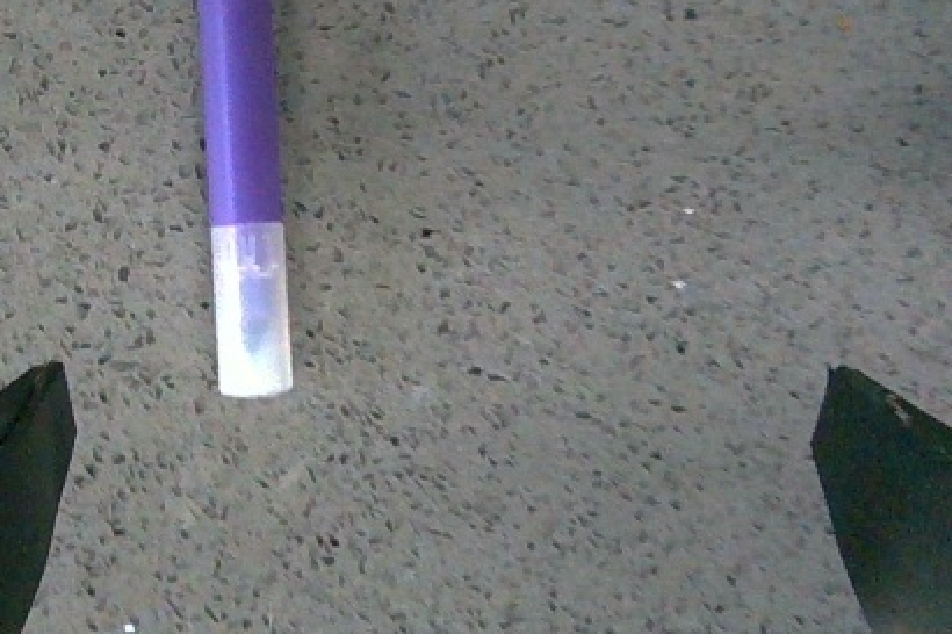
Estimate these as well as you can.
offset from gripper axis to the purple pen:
3.2 centimetres left; 0.0 centimetres up
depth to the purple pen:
19.2 centimetres
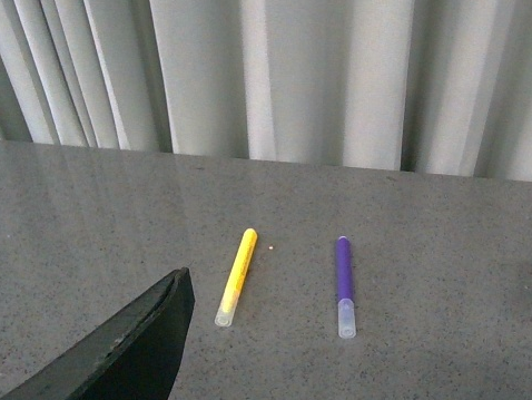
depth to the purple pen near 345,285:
44.1 centimetres
